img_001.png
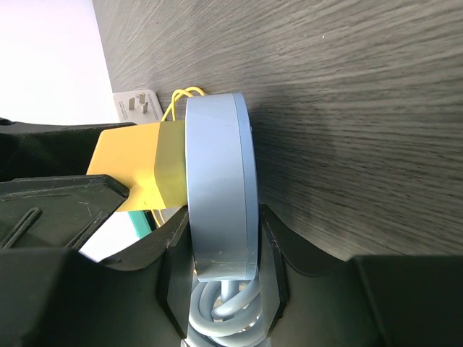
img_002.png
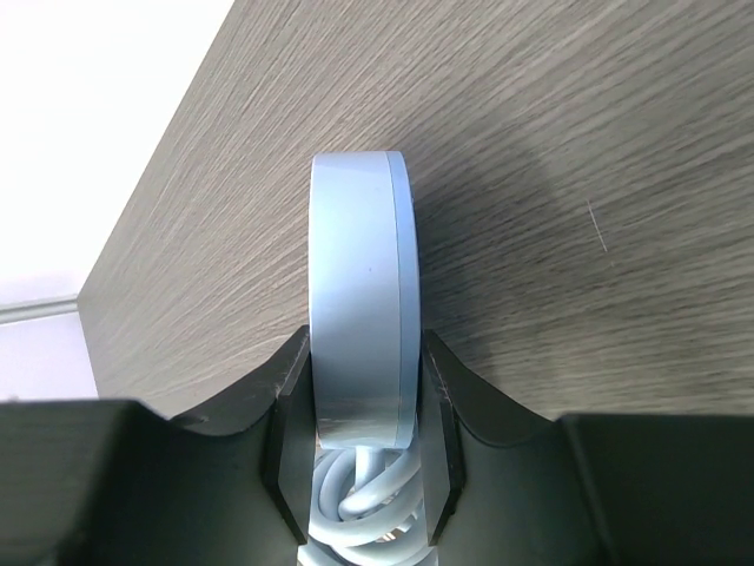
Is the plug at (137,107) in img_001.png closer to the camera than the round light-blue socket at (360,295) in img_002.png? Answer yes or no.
No.
